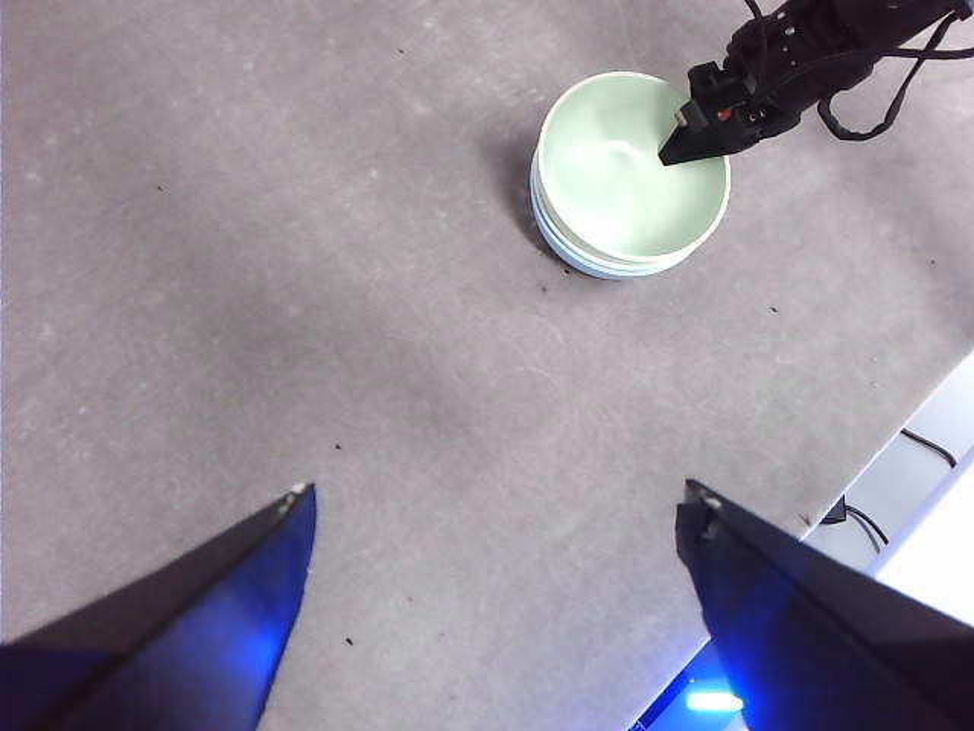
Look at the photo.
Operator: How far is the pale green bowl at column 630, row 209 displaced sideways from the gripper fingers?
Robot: 0.102 m to the right
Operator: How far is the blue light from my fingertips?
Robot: 0.077 m
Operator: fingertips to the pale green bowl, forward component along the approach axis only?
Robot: 0.428 m
